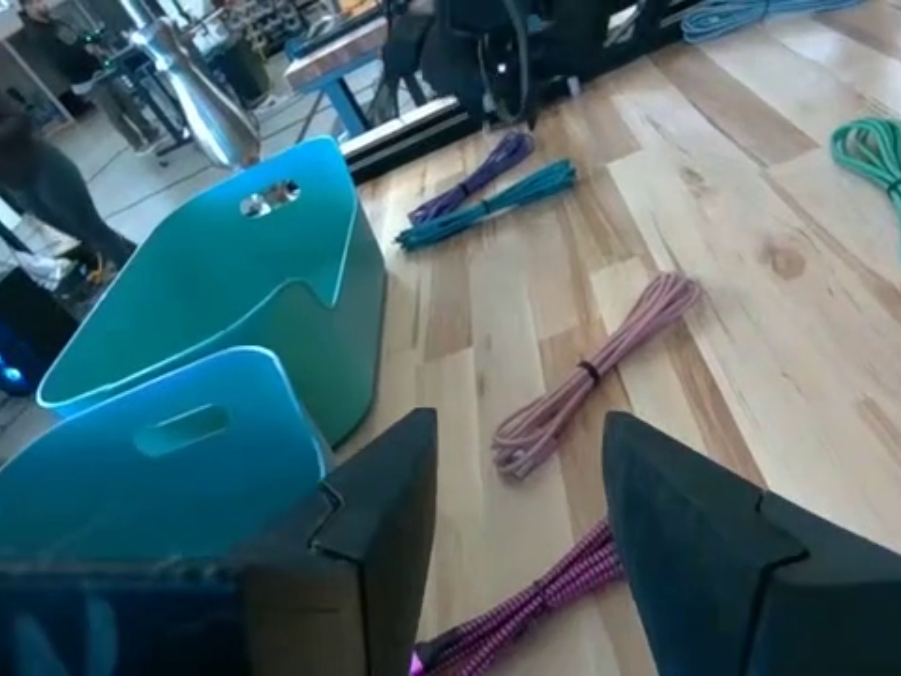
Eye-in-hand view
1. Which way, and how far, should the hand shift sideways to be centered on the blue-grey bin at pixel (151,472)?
left by 19.4 centimeters
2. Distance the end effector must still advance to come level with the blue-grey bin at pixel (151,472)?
~20.1 centimeters
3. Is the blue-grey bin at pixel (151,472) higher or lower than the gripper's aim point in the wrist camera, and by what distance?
down by 13.1 centimeters
